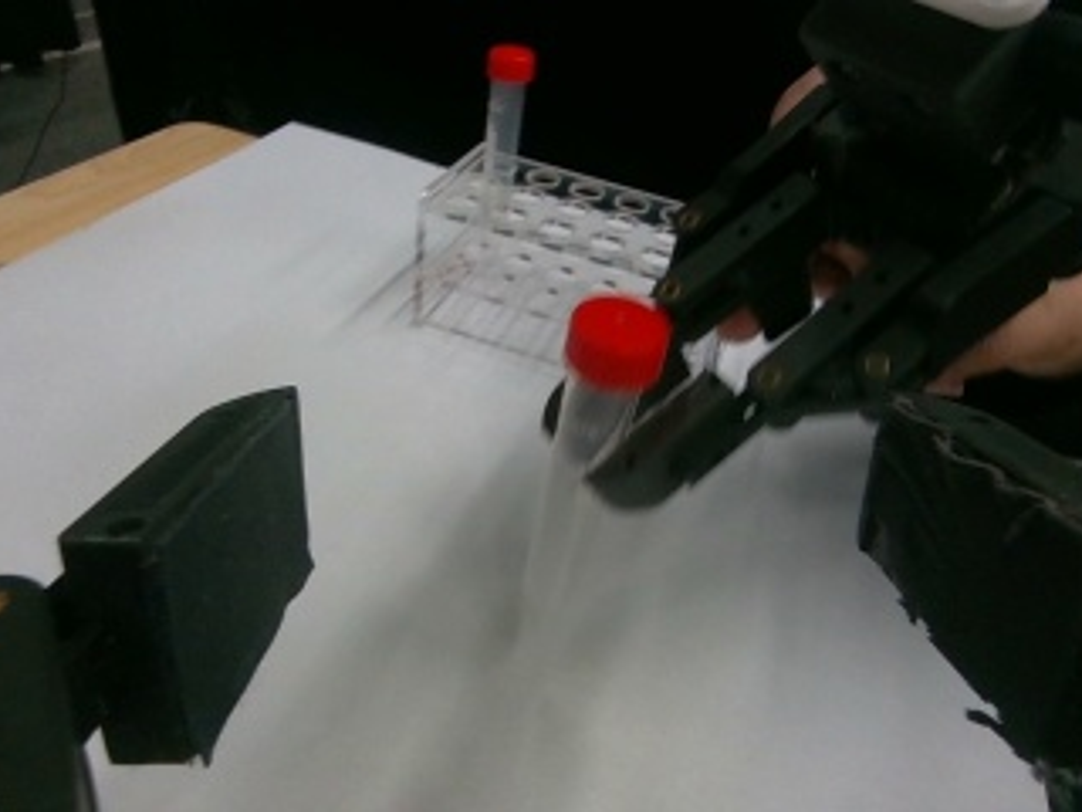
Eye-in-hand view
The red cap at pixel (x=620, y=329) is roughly 2 cm across.
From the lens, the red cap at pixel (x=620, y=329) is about 15 cm away.
